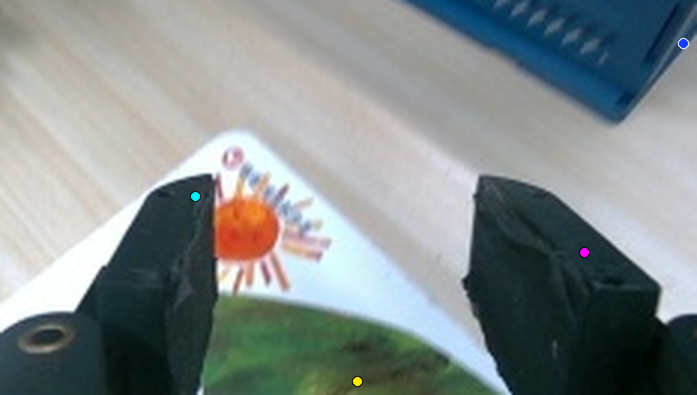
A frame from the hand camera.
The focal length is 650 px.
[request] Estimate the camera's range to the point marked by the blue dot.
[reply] about 22.0 centimeters
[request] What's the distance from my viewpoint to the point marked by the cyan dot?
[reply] about 9.1 centimeters
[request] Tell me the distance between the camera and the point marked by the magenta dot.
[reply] about 7.8 centimeters
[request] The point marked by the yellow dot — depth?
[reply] about 17.0 centimeters
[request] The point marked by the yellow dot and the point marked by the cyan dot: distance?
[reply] about 9.5 centimeters
